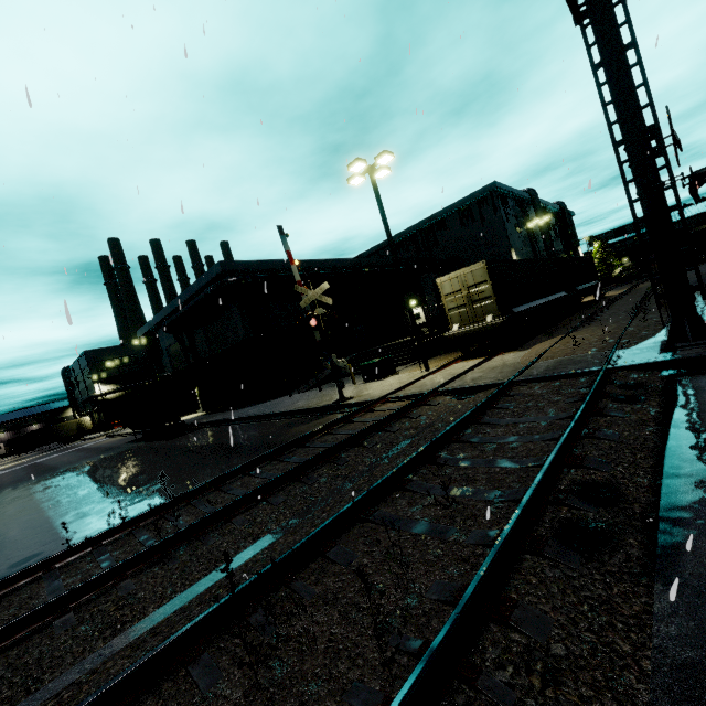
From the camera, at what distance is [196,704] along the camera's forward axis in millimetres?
2611

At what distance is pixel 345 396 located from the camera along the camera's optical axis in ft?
52.5

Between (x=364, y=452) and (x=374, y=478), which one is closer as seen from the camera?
(x=374, y=478)

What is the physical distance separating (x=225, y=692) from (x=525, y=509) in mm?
2950

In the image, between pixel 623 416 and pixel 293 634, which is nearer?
pixel 293 634

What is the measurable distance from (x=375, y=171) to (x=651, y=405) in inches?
586

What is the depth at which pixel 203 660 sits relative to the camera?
2.95 meters

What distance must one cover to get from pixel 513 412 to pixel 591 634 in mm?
5283

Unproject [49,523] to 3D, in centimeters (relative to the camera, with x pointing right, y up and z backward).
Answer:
(-833, -467, -967)

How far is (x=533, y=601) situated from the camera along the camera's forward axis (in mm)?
2646

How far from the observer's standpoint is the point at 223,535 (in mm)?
5410

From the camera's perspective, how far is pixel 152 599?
4.31 m

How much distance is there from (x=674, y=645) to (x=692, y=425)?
12.6 ft

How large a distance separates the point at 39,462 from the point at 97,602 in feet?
138

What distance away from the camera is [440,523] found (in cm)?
406

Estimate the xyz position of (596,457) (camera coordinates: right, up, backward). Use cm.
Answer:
(311, -133, -451)

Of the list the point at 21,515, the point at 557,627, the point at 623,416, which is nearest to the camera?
the point at 557,627

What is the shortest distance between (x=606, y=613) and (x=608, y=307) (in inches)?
959

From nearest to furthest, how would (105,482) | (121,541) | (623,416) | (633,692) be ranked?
(633,692)
(623,416)
(121,541)
(105,482)

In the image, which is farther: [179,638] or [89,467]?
[89,467]

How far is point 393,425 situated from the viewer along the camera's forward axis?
8984mm

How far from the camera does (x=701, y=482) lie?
3.60m

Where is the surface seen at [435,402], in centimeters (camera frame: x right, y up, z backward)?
(236, -141, -1012)
